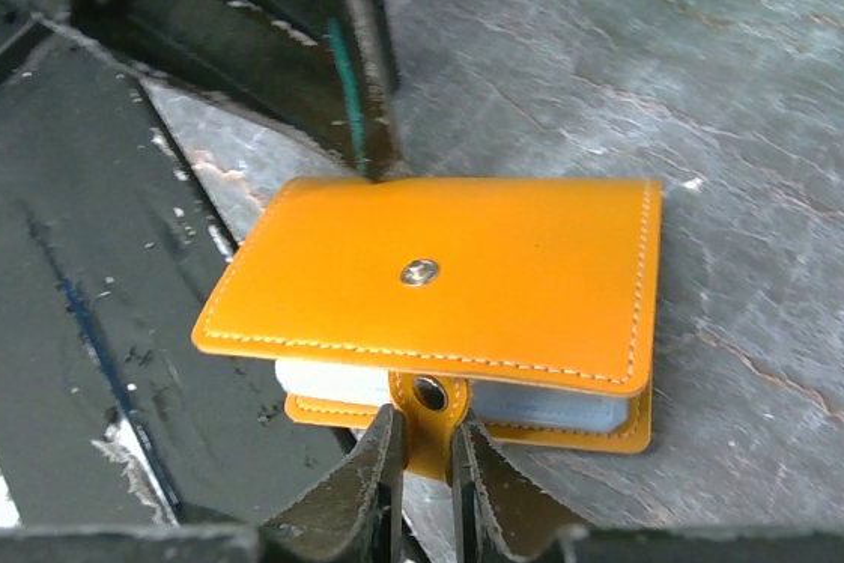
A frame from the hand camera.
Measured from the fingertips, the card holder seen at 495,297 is 0.04 m away.
